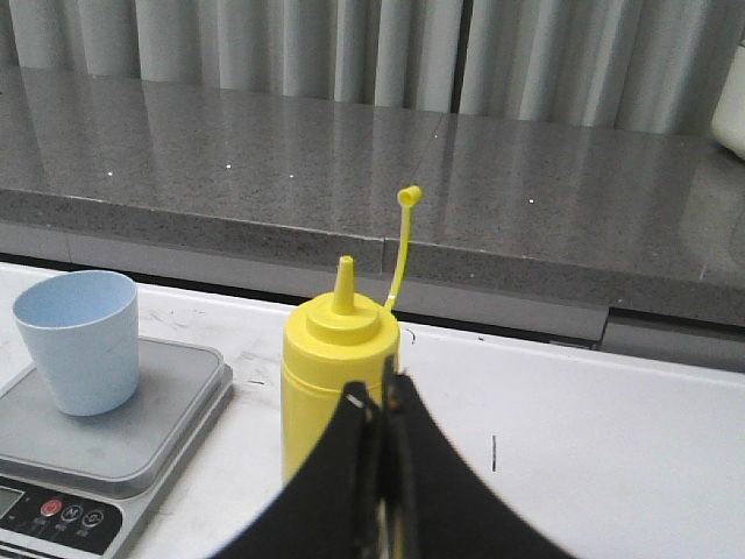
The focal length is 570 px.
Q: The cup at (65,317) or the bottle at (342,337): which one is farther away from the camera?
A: The cup.
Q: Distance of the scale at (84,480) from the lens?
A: 36.7 cm.
